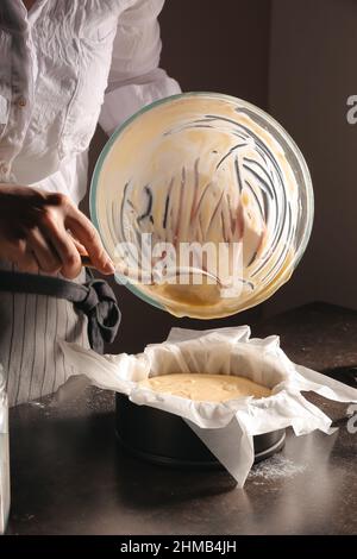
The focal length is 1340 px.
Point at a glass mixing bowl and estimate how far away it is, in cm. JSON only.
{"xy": [202, 205], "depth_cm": 146.7}
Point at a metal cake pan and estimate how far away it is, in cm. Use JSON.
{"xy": [175, 438], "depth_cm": 148.8}
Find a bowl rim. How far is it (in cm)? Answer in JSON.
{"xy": [220, 96], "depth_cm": 150.6}
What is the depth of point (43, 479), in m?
1.472
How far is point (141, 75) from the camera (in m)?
1.906
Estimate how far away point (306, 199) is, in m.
1.545
